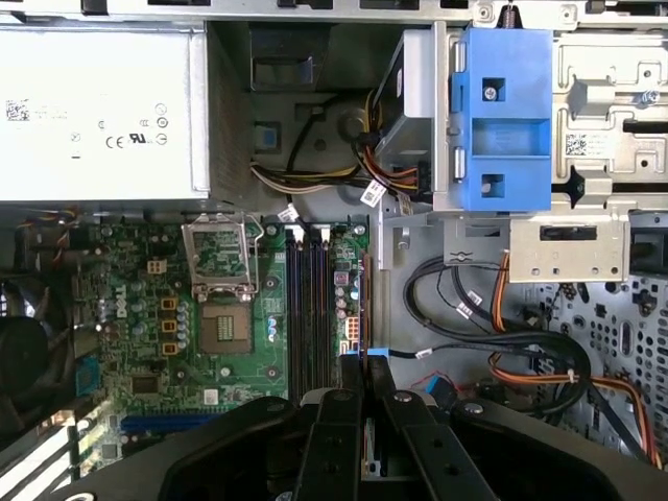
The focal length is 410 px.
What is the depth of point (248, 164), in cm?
30.9
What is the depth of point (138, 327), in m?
0.327
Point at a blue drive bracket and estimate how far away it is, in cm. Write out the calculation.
Pixel: (502, 91)
Edge pixels: (500, 211), (502, 29)
Size in the image = √((502 - 500)² + (211 - 29)²) = 182 px
Actual size ≈ 8.1 cm
Distance = focal length · actual size / size in the image = 410 · 8.1 / 182 = 18.2 cm
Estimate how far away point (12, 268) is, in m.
0.258
